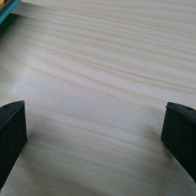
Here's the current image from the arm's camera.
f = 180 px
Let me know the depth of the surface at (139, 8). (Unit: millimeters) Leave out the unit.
166
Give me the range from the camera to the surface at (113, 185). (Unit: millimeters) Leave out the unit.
90
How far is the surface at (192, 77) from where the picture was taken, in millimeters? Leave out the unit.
131
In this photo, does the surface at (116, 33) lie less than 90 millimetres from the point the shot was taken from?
no
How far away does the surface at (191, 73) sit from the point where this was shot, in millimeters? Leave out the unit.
132
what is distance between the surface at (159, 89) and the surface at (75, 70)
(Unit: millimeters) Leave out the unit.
58
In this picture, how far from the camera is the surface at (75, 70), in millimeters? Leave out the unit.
124
